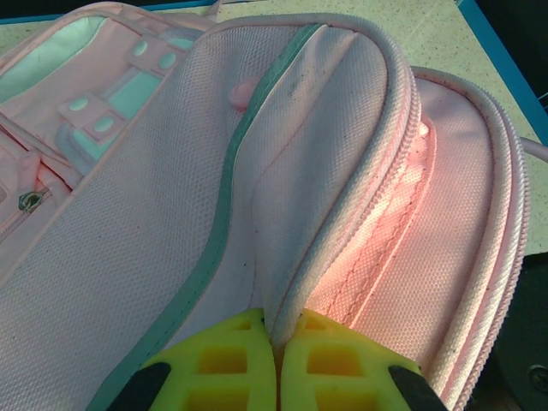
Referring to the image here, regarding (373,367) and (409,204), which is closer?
(373,367)

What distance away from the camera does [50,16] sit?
1.209ft

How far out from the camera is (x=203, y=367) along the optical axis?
66mm

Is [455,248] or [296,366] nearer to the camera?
[296,366]

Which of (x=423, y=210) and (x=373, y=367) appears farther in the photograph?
(x=423, y=210)

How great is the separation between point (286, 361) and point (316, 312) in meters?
0.02

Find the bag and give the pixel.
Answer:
[154, 223]

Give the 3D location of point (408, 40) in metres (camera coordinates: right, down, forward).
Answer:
(0.207, -0.252, 0.507)

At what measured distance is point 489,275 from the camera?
0.09 metres

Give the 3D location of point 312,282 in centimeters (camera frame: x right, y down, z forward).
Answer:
(0.9, 1.8, 7.9)

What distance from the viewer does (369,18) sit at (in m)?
0.50

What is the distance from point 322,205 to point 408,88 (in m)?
0.04

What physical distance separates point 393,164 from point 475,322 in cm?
4.9

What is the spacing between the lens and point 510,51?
0.58m

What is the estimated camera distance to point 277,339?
0.07 metres

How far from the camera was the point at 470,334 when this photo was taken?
3.52 inches

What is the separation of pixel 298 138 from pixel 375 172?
0.03 m

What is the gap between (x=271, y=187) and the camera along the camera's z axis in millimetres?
101
